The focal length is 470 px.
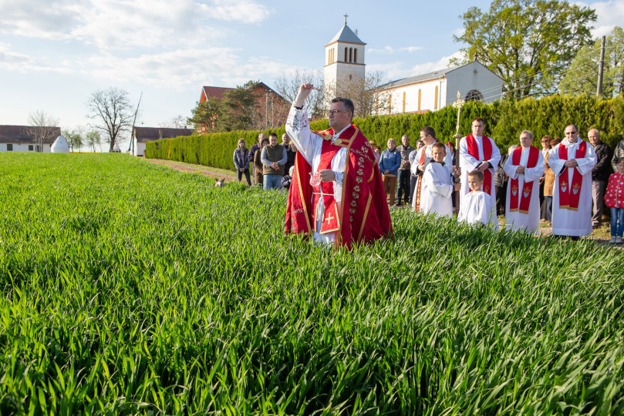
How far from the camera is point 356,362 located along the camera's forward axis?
2.08 metres

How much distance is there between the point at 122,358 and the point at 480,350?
1617mm

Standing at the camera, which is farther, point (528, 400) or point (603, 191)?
point (603, 191)

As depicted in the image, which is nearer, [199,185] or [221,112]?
[199,185]

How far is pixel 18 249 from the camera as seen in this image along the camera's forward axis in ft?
13.4

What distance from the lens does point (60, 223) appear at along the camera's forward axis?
5551 millimetres

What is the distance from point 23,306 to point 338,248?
244 cm

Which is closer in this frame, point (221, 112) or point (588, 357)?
point (588, 357)

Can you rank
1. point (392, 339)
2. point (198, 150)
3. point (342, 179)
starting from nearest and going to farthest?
point (392, 339)
point (342, 179)
point (198, 150)

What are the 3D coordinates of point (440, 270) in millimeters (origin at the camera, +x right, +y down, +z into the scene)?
(969, 473, 3545)

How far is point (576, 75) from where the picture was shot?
39938 millimetres

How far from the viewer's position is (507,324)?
2576 millimetres

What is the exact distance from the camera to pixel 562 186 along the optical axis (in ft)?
26.8

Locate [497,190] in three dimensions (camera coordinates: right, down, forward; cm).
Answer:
(421, -39, 1070)

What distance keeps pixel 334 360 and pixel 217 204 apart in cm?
535

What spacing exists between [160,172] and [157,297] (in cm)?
1486

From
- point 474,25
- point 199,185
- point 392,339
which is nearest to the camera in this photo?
point 392,339

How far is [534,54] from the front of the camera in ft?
139

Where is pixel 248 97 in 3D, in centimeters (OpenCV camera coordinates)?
(-694, -1214, 5166)

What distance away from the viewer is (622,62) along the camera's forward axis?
141 ft

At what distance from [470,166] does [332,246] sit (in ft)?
13.9

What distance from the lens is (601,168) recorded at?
28.7 feet

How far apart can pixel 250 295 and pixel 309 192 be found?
74.5 inches
